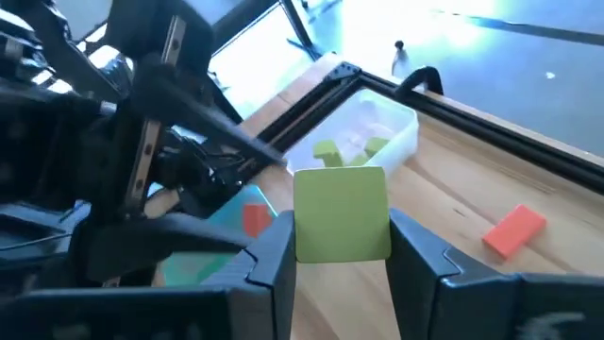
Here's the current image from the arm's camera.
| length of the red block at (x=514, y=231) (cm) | 6.6 |
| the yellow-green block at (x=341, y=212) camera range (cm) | 9.8 |
